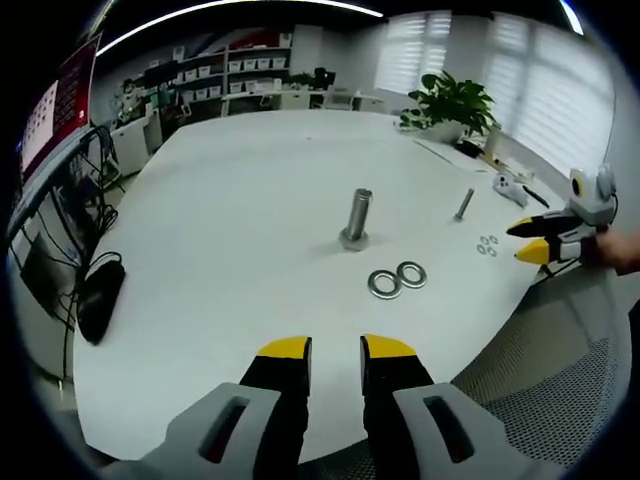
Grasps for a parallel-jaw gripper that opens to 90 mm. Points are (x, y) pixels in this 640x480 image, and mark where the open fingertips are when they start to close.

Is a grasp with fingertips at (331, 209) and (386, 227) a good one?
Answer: Yes

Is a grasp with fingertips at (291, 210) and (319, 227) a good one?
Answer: No

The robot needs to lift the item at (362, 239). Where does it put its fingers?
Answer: [[344, 223], [373, 212]]

